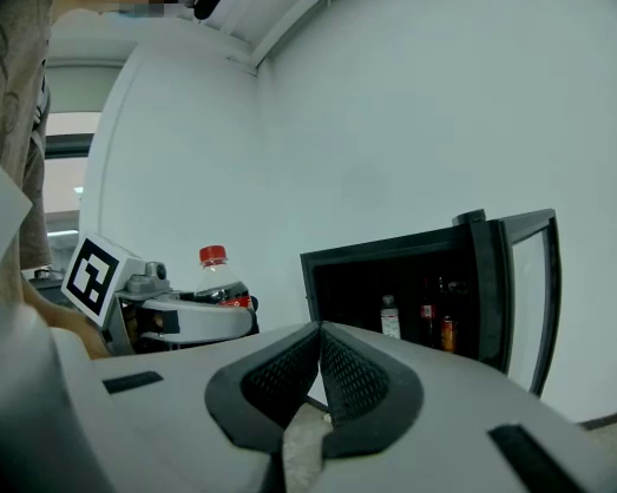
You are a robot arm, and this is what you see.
Which is at less depth: the fridge at (417, 293) or pixel (369, 204)? -> The fridge at (417, 293).
Work out how far pixel (446, 202) is from the camera's viewpoint. Answer in meters. -> About 0.501m.
dist the fridge at (417, 293) to pixel (384, 176), in meters? -> About 0.461m.
